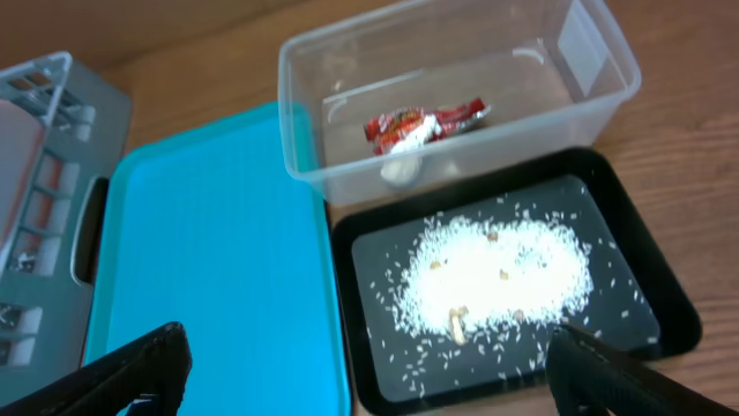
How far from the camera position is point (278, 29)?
59.3 cm

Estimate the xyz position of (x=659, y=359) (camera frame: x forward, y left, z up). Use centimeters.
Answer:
(30.1, -23.8, -12.5)

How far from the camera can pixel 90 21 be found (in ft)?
1.93

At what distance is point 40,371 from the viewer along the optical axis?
402 millimetres

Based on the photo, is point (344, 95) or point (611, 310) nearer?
point (611, 310)

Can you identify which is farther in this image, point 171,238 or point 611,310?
point 171,238

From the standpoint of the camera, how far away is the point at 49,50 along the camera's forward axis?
2.053 feet

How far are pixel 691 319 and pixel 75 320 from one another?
0.62m

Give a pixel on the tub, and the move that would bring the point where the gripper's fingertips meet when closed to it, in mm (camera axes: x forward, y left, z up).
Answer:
(601, 69), offset (256, -222, 164)

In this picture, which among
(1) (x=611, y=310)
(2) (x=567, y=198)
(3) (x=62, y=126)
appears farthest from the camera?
(3) (x=62, y=126)

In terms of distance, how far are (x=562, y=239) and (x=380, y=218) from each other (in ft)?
0.59

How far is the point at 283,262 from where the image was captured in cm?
42.5

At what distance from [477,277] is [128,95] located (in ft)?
2.04

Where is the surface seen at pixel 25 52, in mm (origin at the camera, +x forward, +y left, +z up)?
(625, 572, 258)

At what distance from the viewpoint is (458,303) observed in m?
0.36

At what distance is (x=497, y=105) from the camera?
440mm

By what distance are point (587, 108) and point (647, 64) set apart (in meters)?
0.18

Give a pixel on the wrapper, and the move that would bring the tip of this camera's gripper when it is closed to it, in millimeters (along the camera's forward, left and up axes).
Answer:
[423,121], offset (322, -63, 129)

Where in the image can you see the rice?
[491, 272]

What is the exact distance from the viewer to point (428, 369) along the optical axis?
346mm
